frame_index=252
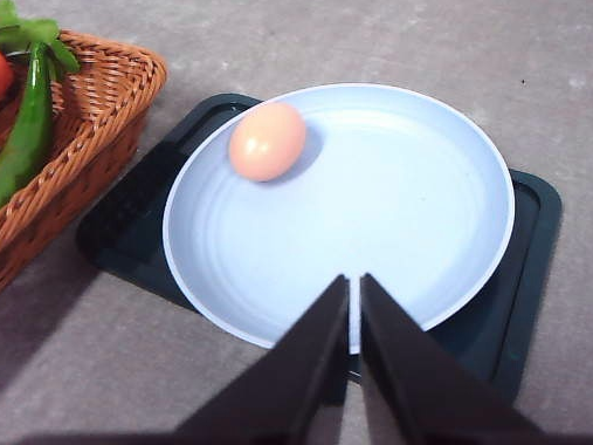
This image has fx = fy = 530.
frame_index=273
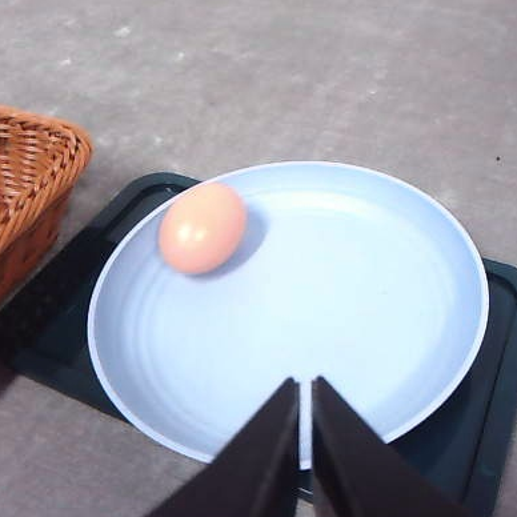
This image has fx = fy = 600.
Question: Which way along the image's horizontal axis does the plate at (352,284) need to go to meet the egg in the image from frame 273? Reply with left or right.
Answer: left

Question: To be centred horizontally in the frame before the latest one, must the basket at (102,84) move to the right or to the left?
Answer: right

